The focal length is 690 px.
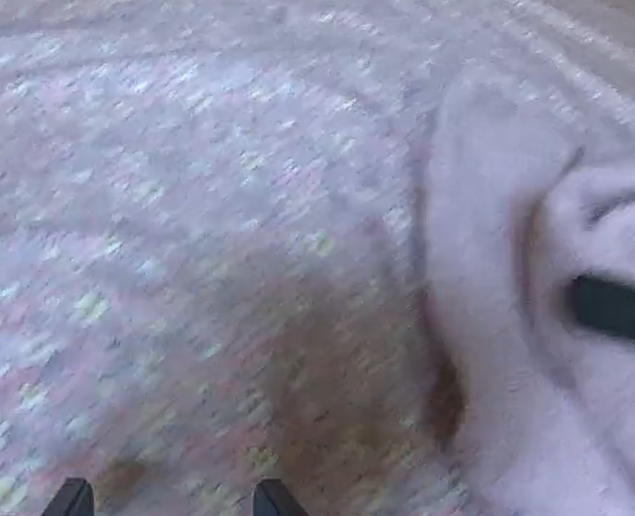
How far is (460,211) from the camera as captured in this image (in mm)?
314

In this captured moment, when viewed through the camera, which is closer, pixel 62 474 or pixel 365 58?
pixel 62 474

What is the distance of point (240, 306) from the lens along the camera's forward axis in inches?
9.35

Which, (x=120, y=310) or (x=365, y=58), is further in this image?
(x=365, y=58)

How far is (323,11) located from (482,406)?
287 mm

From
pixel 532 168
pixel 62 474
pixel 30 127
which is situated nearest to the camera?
pixel 62 474

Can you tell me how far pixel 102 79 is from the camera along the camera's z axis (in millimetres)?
308

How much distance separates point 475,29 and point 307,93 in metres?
0.21

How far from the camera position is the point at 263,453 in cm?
20.0

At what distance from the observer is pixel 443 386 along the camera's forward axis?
24.1 centimetres

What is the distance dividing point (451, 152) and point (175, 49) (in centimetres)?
15.1

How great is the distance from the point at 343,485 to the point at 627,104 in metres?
0.42

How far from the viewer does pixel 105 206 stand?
0.829 feet

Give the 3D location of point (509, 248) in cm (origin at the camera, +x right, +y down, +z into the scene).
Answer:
(8.8, -0.6, 30.4)

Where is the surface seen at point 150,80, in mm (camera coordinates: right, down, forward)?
(-77, -86, 316)

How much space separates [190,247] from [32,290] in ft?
0.20

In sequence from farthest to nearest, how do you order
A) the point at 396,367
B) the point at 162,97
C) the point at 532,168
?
the point at 532,168 → the point at 162,97 → the point at 396,367

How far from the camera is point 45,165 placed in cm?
26.0

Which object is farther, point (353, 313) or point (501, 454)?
point (353, 313)

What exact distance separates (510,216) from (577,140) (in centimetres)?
12.7

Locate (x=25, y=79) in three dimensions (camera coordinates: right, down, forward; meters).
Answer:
(-0.133, -0.088, 0.296)

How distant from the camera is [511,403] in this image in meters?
0.23

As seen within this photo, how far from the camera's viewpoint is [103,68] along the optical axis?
0.32 meters
